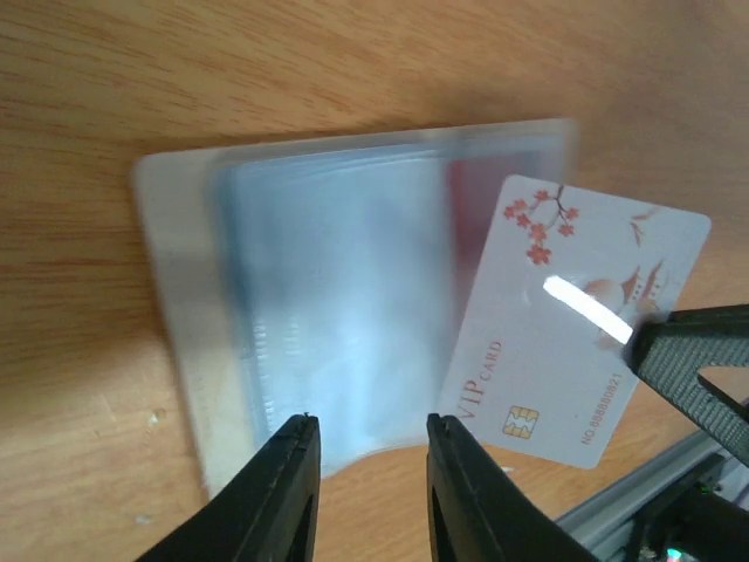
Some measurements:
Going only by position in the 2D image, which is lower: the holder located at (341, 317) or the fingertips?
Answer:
the fingertips
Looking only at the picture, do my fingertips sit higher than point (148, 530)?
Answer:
yes
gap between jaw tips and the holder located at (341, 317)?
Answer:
~4.4 centimeters
